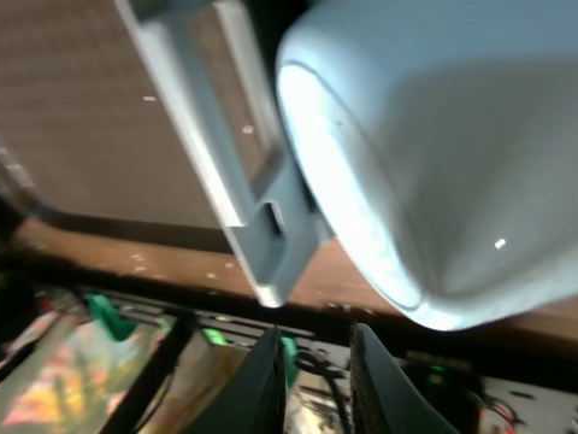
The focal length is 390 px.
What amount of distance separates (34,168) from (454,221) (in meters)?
0.37

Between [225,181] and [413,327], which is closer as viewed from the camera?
[225,181]

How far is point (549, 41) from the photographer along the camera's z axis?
0.329 feet

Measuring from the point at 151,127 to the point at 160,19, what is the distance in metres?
0.18

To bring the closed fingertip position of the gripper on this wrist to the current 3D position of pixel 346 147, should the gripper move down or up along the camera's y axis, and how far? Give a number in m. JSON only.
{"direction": "up", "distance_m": 0.053}

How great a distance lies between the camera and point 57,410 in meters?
1.18

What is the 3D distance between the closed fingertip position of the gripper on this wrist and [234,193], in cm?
5.6

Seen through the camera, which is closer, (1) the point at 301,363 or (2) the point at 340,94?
(2) the point at 340,94

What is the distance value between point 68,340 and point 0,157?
3.375ft

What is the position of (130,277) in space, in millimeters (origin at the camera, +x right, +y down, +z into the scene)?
(-171, 66, 431)

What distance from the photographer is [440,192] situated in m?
0.10

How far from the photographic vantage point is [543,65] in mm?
100

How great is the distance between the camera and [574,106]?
3.98 inches

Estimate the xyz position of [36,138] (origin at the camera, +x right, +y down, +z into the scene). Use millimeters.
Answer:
(-201, -63, 320)

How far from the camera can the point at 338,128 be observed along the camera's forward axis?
0.335 feet

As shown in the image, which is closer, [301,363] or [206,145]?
[206,145]

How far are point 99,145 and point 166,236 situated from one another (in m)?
0.09

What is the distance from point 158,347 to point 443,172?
1.245 feet

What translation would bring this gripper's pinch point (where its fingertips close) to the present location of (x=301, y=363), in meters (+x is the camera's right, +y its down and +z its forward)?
(0.007, 0.098, 0.258)

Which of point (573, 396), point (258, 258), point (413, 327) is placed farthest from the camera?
point (413, 327)

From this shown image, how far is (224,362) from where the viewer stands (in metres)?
0.42

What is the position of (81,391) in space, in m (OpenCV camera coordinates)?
(-0.640, 0.538, 1.234)

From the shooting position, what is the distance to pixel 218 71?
21.0 centimetres

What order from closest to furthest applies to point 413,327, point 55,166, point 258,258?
point 258,258 → point 413,327 → point 55,166

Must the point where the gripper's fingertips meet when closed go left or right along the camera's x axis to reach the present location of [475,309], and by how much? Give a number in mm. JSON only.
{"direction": "right", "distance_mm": 50}

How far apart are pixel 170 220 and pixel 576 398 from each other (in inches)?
12.19

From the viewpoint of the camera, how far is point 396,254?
109mm
